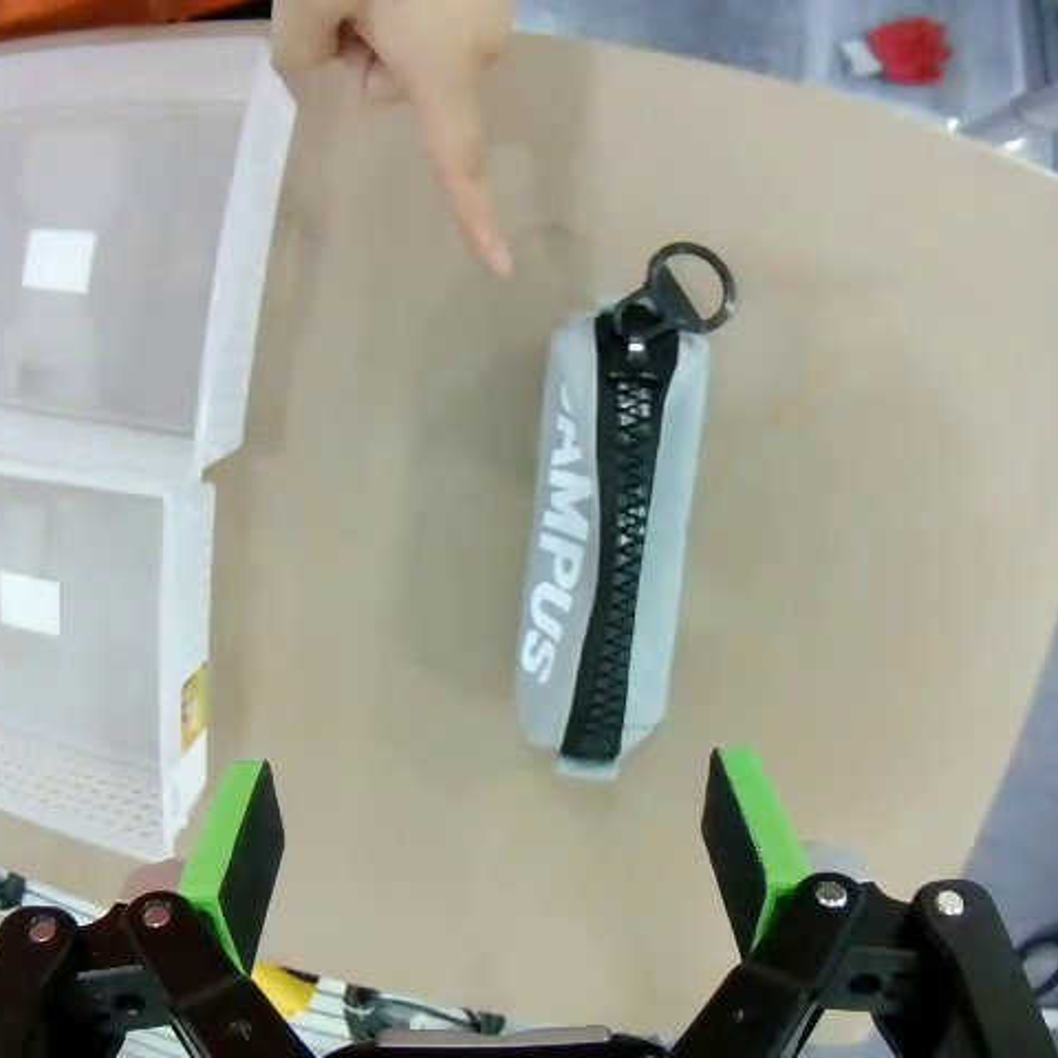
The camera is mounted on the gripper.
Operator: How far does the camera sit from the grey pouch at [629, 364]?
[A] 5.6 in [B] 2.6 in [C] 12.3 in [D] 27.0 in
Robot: C
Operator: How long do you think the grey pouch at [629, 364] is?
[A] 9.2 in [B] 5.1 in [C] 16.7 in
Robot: A
